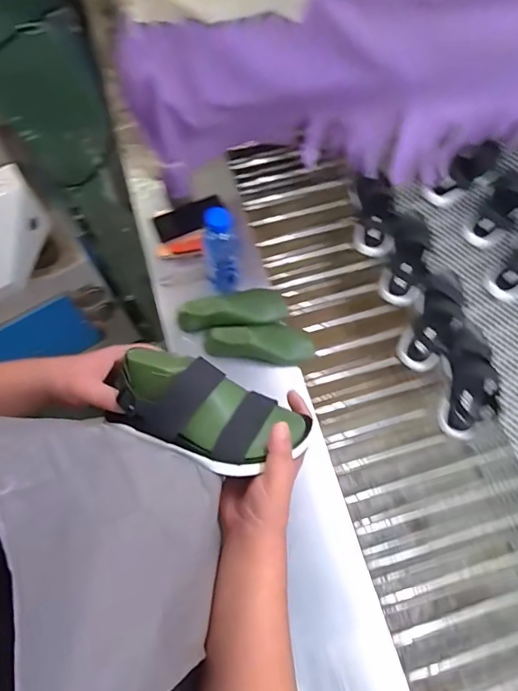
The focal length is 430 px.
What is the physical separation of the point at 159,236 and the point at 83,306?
0.421 m

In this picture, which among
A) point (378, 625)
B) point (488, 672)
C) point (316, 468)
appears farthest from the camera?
point (488, 672)

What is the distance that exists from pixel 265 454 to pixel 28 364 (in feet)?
0.913

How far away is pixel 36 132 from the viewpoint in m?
1.861

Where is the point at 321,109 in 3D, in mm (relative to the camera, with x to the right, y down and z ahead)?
(118, -446, 823)

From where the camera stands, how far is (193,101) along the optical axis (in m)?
0.712

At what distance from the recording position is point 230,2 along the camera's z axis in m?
0.572

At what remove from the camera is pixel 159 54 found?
0.611m

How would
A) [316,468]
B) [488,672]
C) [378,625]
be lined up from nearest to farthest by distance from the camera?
[378,625] < [316,468] < [488,672]

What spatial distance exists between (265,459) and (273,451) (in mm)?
19

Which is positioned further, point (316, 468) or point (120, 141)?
point (120, 141)

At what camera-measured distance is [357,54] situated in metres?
0.703

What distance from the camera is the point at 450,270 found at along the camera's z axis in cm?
94.9

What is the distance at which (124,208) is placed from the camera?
1.770 m

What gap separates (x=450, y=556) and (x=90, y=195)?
6.131 ft

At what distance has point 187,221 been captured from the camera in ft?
3.072

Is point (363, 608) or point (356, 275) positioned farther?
point (356, 275)

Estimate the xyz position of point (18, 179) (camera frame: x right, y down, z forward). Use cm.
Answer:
(-42.6, -29.5, 77.1)

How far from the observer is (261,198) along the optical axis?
107.2 centimetres

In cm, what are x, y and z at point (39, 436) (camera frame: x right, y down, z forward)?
(-15.2, 6.3, 30.1)

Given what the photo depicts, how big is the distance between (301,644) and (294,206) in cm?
89.5

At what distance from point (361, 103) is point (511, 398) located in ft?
2.105

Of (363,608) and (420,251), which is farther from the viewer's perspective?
(420,251)
